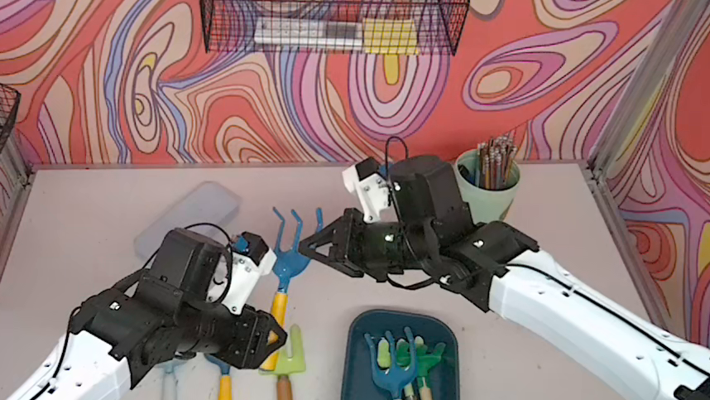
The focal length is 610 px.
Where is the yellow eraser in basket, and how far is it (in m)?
(400, 31), 0.927 m
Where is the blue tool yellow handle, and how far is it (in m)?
(395, 378), 0.926 m
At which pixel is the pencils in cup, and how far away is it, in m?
(496, 156), 0.995 m
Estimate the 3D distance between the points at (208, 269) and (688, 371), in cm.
42.1
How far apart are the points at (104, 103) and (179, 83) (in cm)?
15.3
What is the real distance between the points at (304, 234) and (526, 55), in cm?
57.9
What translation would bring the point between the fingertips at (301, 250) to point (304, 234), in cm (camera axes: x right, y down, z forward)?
0.4, -2.0, 0.5
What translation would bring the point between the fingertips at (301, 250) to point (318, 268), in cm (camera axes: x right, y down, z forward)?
2.0, 2.2, -2.8
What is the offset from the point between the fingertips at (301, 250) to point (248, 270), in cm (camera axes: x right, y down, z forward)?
-6.4, 2.0, -7.9
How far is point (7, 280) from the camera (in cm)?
106.7
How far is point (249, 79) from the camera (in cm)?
111.8
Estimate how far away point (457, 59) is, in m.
1.118
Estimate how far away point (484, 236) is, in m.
0.606
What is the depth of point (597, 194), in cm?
122.3
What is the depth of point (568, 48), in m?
1.066
